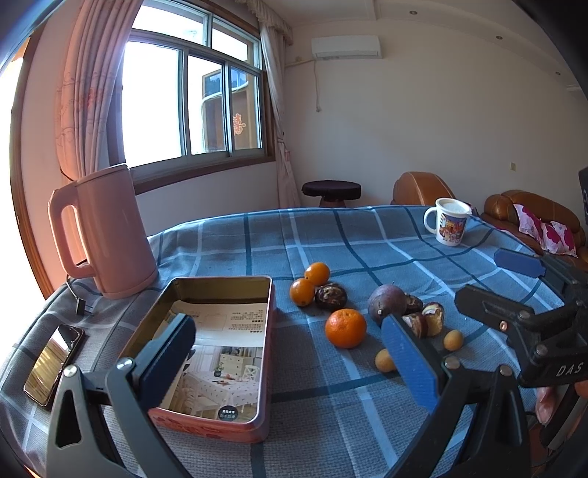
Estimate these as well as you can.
The open pink tin @ 228,423 from pixel 126,113, distance?
Answer:
Approximately 142.0 cm
Pixel 258,228 from pixel 262,131, distance?
Answer:
Approximately 206.8 cm
Pixel 437,140 from pixel 133,373, distance?
Answer:
Approximately 278.4 cm
Pixel 212,384 from pixel 135,130, distance?
Answer:
Approximately 136.9 cm
For pixel 126,113 and pixel 437,140, whose distance to the camera is larger?
Answer:
Pixel 437,140
Tell me the distance between the camera and the open pink tin @ 228,423.
Answer:
Approximately 11.8 cm
What's the depth to pixel 262,131?
Answer:
Approximately 214.3 cm
